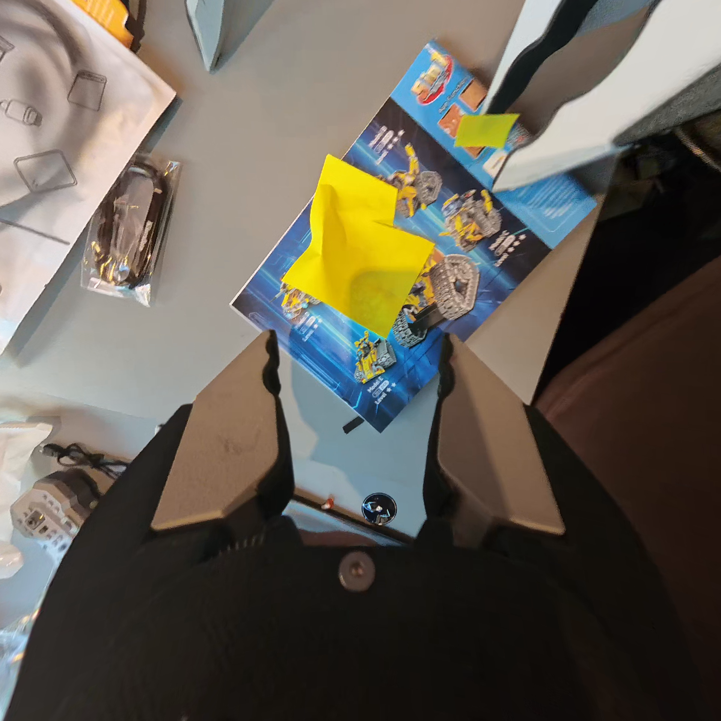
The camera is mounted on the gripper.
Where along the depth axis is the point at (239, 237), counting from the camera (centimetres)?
19.0 cm
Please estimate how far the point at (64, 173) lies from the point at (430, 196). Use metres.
0.214 m
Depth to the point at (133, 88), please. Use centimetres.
17.1 cm
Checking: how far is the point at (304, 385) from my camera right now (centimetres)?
20.2 cm
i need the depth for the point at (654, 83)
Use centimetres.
9.1 cm
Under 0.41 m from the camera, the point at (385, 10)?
yep
